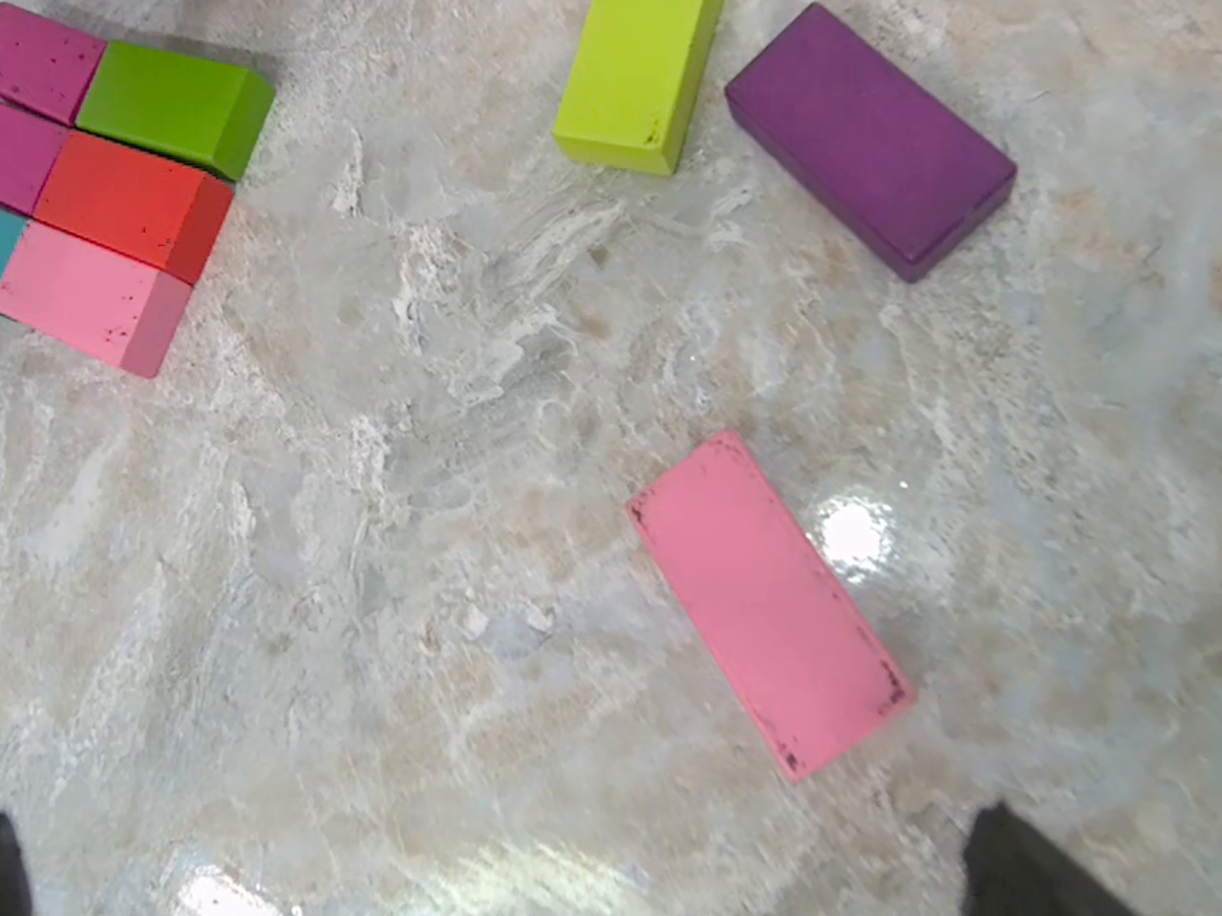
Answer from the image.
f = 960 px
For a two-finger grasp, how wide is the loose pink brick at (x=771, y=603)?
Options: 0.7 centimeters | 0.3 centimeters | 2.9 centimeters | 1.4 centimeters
2.9 centimeters
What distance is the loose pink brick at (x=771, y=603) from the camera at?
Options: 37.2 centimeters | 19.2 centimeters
19.2 centimeters
